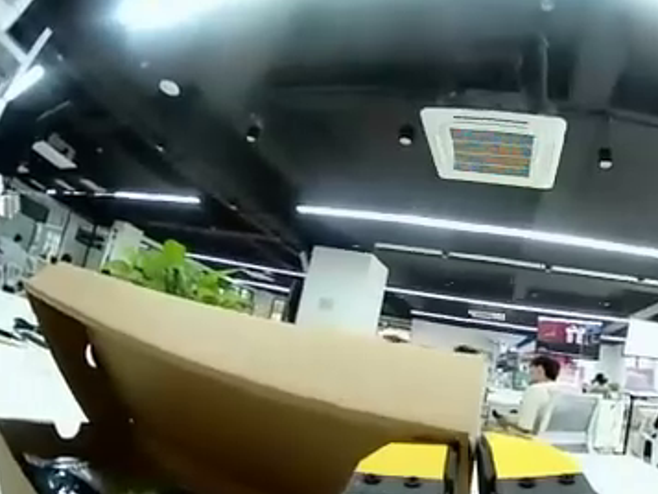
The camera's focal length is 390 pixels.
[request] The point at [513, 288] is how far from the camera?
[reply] 4.7 metres
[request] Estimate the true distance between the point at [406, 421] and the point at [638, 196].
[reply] 3.7 metres
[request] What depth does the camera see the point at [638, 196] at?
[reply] 2.6 metres
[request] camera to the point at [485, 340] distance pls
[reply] 4.6 metres
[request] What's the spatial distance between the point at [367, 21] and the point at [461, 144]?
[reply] 1.1 metres
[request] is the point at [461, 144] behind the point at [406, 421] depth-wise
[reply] Yep
